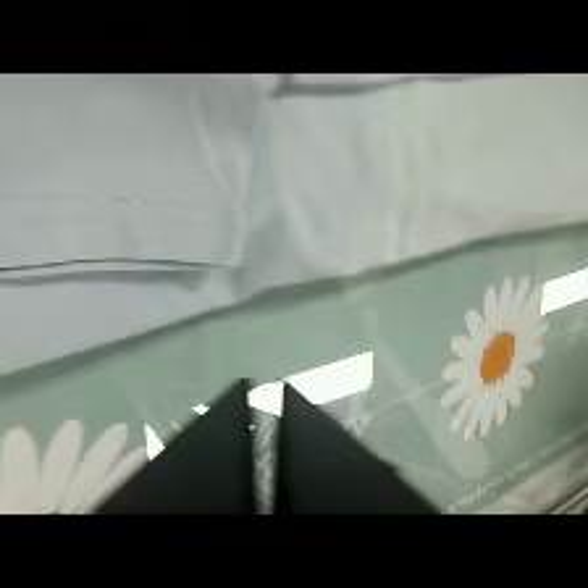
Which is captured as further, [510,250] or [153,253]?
[510,250]

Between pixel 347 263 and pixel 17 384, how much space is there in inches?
6.68

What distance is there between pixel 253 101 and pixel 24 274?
0.388 feet

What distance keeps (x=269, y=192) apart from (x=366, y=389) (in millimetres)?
136

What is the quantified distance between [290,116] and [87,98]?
93mm

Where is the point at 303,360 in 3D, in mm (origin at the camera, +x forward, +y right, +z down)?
(324, 15, 29)

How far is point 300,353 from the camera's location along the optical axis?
0.321 meters

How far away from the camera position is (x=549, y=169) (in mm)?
419

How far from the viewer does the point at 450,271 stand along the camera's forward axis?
1.249ft

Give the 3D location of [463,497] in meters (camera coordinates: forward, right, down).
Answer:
(0.460, 0.138, 0.141)

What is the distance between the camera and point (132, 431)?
0.894ft

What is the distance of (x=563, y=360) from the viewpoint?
0.498 meters

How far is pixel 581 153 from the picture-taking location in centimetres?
43.7

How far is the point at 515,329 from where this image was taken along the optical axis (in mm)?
443

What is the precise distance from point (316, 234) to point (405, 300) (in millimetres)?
83

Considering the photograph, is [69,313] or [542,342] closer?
[69,313]

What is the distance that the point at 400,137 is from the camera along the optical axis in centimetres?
32.7

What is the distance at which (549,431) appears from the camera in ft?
1.698

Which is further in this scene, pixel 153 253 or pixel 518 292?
pixel 518 292

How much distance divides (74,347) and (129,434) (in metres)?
0.049

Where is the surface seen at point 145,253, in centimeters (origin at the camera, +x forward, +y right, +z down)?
(25.5, -5.2, -2.1)
